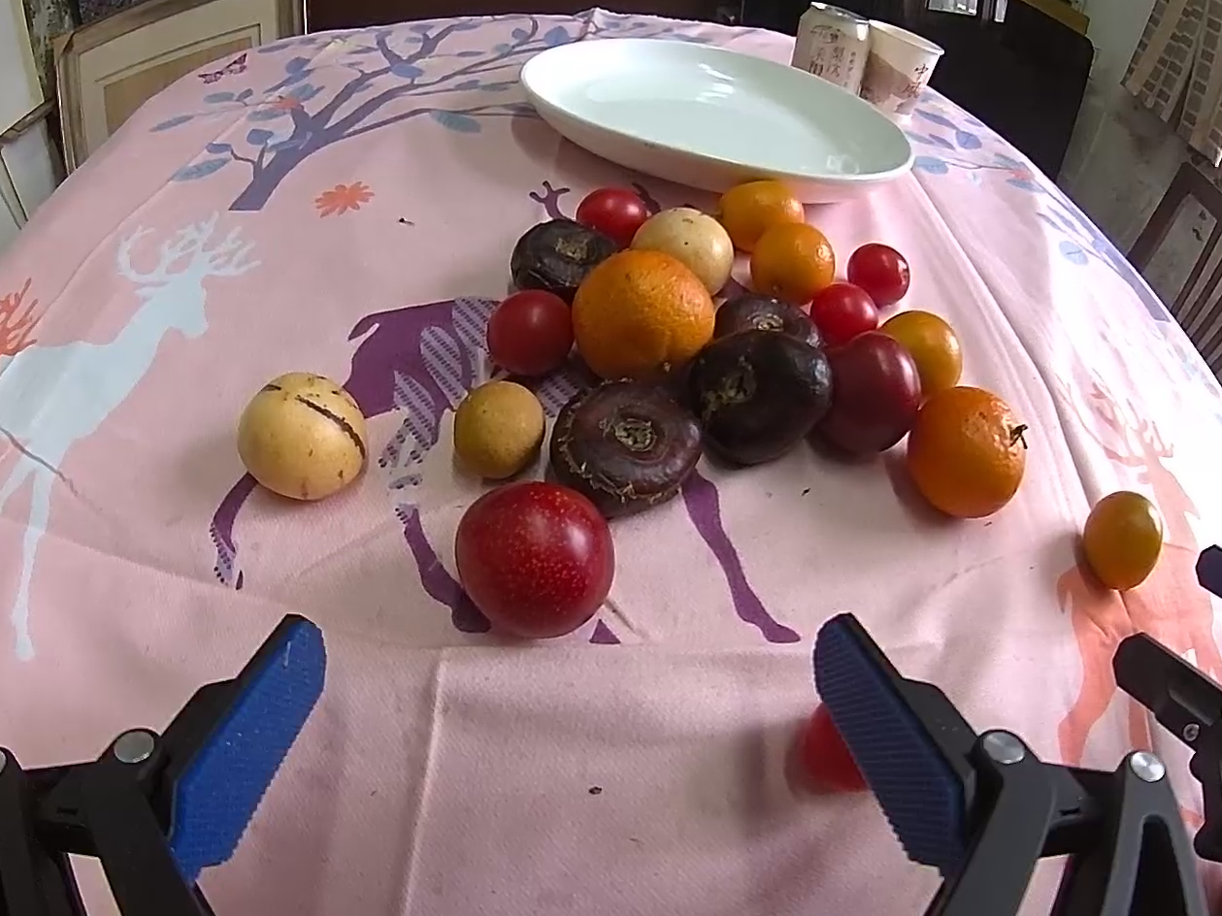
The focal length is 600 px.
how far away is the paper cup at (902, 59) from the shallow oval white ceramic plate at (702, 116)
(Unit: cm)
Straight line: 21.8 centimetres.
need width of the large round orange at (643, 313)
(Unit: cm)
The large round orange at (643, 313): about 4.5 centimetres.
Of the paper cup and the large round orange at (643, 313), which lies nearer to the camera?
That would be the large round orange.
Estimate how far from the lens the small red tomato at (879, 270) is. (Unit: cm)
The depth is 23.1 centimetres.
